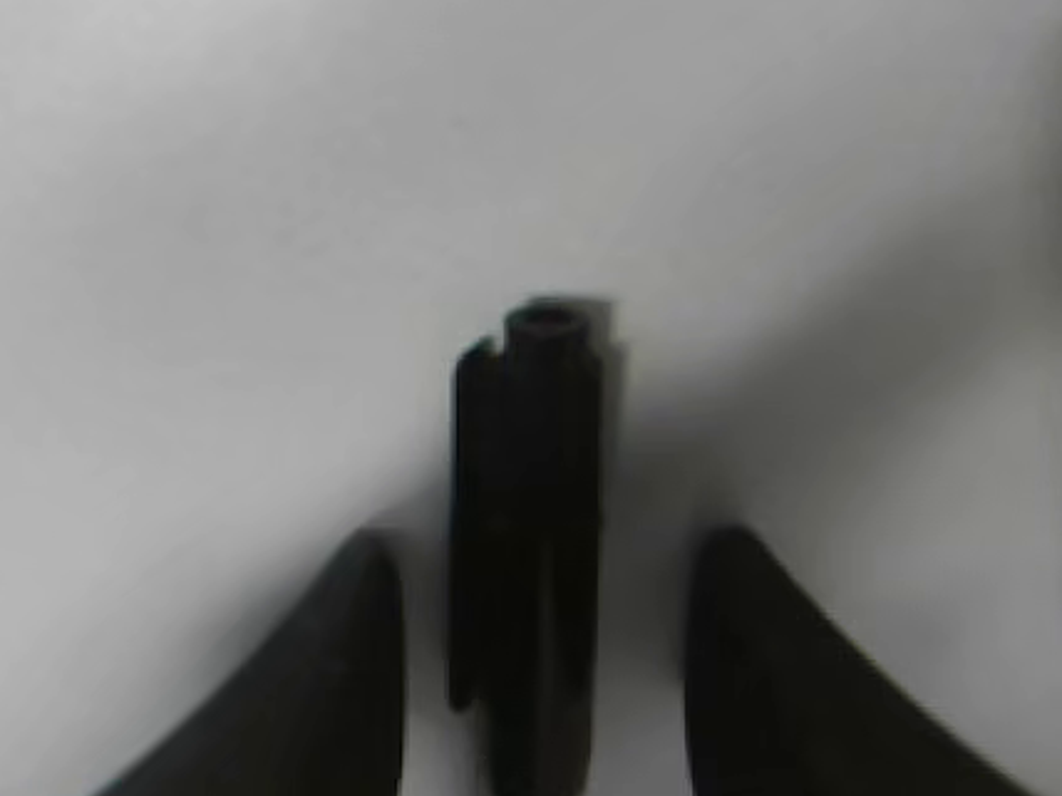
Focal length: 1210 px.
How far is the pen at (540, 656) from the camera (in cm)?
11.4
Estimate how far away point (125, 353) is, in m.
0.11
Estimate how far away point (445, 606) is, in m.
0.12
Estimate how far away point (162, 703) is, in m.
0.12
